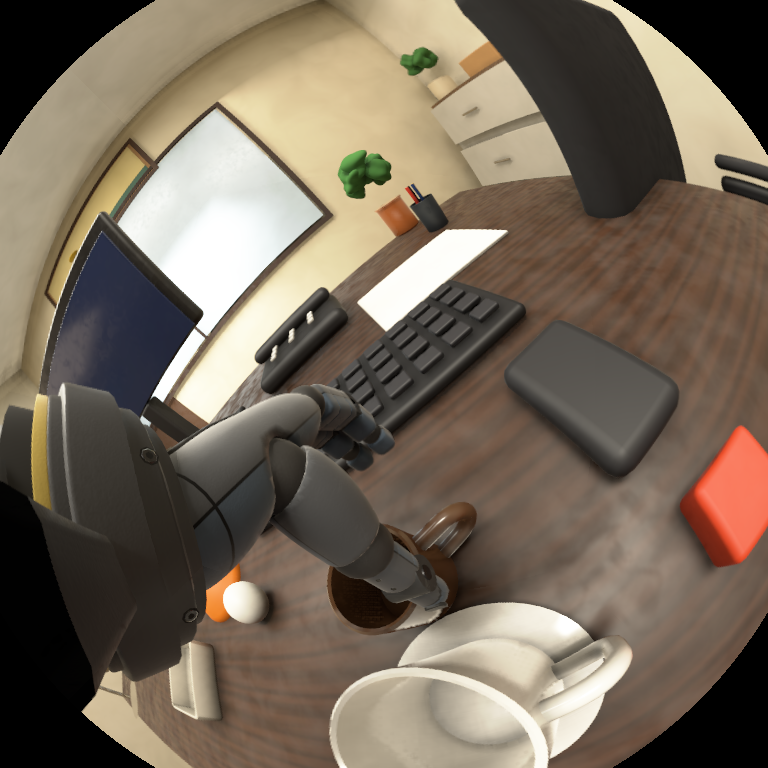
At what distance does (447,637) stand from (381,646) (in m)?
0.057

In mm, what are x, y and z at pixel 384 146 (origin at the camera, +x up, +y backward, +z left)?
(1672, -1377, -4)

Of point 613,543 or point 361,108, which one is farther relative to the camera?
point 361,108

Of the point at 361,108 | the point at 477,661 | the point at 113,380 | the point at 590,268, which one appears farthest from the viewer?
the point at 361,108

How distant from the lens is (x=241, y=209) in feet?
4.366

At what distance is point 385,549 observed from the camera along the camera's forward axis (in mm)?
75

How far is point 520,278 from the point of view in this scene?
0.957 ft

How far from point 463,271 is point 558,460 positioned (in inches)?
13.14

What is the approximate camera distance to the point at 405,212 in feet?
2.460

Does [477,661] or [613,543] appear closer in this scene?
[477,661]

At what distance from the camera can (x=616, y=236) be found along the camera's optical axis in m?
0.215

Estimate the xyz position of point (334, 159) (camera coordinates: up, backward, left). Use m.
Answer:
(1.511, -1.350, 0.333)

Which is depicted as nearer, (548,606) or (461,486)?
(548,606)

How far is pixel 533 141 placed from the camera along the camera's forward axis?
2.653 feet

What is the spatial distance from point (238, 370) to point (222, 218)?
1.134 metres

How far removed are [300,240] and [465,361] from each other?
1.732 meters

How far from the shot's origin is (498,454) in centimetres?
18.5

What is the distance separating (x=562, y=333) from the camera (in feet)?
0.575

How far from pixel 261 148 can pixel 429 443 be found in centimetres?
203.8

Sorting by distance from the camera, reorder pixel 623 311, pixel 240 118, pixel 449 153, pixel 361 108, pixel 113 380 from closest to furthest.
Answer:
pixel 623 311 → pixel 113 380 → pixel 240 118 → pixel 361 108 → pixel 449 153

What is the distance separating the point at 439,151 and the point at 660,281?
2.129 metres

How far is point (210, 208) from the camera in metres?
1.248

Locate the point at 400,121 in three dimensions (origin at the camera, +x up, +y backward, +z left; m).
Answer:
(1.902, -1.287, -0.120)
